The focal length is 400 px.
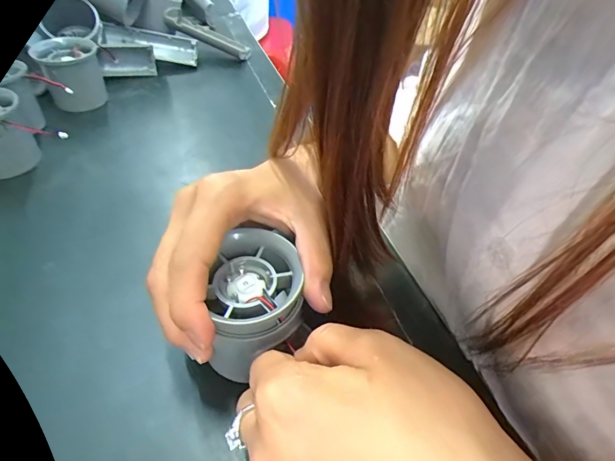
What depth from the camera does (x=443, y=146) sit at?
0.193m

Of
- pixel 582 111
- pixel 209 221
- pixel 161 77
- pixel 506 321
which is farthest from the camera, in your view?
pixel 161 77

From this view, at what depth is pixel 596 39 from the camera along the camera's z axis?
12.0 cm

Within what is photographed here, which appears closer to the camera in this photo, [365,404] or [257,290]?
[365,404]

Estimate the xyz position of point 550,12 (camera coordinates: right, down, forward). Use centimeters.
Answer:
(8.3, -7.4, 13.6)

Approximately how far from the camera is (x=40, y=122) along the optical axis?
0.366 meters

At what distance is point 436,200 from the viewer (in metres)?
0.202

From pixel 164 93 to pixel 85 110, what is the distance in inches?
3.10

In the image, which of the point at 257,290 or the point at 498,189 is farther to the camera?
the point at 257,290

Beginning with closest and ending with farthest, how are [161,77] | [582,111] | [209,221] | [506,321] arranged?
[582,111]
[506,321]
[209,221]
[161,77]

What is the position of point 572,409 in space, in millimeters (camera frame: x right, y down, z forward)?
(85, 58, 128)

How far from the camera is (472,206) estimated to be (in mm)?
170

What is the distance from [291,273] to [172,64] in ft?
1.228

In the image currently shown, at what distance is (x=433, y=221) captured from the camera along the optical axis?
0.691ft

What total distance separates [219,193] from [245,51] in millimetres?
378

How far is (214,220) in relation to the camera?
0.579ft

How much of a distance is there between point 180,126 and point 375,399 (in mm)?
336

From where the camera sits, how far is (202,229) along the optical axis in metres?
0.173

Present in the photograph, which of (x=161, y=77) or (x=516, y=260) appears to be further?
(x=161, y=77)

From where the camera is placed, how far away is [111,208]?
328mm

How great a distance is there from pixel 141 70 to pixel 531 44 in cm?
42.0

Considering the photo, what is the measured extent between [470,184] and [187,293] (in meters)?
0.128

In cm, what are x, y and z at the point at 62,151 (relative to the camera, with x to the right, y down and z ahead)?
(-20.9, -6.7, 34.1)
